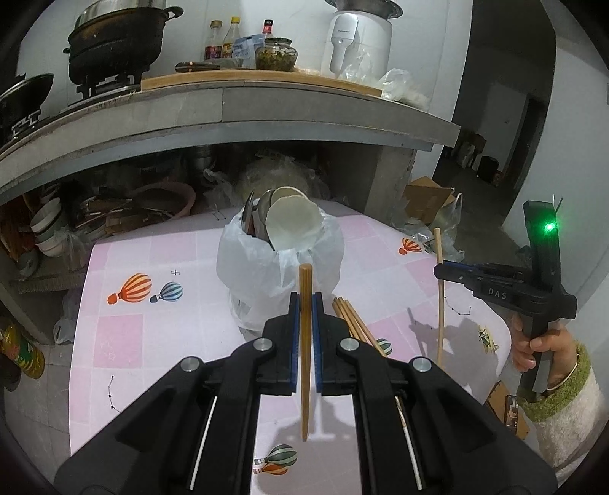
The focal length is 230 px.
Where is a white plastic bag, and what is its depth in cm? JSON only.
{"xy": [261, 275], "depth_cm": 20.2}
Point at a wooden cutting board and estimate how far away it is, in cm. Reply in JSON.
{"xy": [225, 74], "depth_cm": 27.6}
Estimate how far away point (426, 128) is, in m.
0.464
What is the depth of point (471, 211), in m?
2.125
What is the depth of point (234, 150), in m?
0.747
